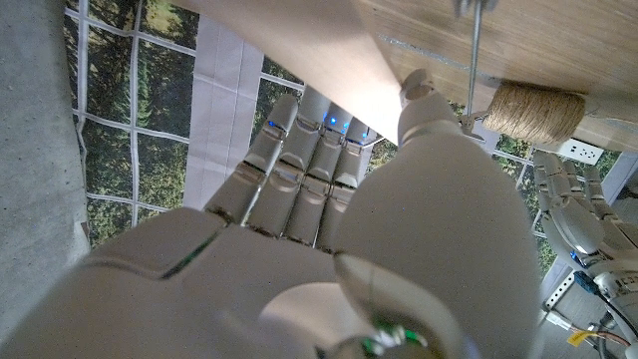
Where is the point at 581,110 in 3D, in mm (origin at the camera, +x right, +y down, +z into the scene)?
(363, -100, 311)

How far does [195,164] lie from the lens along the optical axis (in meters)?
0.612

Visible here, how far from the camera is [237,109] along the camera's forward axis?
580 millimetres

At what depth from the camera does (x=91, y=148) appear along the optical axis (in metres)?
0.571

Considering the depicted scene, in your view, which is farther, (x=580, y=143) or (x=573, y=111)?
(x=580, y=143)

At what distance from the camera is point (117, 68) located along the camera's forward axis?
0.527 m

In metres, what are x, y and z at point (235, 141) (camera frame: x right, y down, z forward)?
(-0.237, -0.116, 0.602)

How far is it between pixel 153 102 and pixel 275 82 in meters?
0.307

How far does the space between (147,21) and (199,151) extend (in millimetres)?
283

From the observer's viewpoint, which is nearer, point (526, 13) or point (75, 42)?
point (526, 13)

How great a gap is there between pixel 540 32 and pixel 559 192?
9.43 inches

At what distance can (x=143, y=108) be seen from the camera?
0.553 meters

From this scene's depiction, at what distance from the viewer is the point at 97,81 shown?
53.5cm

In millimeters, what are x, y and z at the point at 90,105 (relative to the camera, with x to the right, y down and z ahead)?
(-572, -187, 544)

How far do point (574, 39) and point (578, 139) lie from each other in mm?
630

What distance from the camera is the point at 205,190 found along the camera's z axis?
2.086 feet

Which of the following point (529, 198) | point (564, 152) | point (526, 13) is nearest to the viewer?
point (526, 13)

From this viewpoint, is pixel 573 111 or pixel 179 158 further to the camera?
pixel 179 158

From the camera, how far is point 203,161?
2.006ft

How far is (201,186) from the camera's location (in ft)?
2.071

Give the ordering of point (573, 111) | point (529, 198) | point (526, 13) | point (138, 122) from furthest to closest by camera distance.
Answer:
point (529, 198)
point (138, 122)
point (573, 111)
point (526, 13)

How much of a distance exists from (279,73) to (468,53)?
0.418 m

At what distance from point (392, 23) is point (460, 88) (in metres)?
0.282
